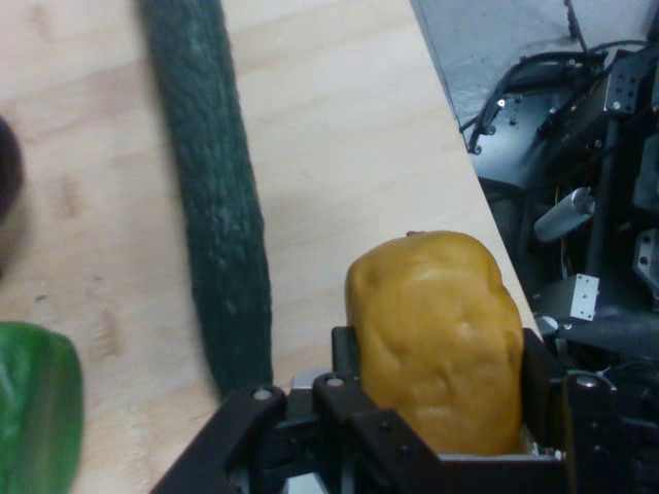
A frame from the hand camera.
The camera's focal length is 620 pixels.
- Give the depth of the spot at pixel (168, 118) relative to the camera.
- 0.293 m or so.
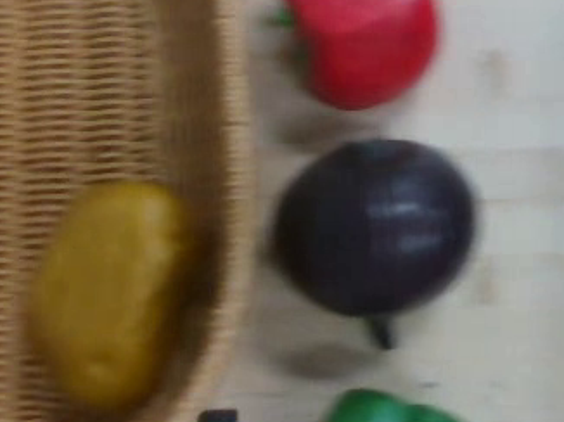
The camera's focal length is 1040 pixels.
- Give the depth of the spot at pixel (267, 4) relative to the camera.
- 0.490 m or so.
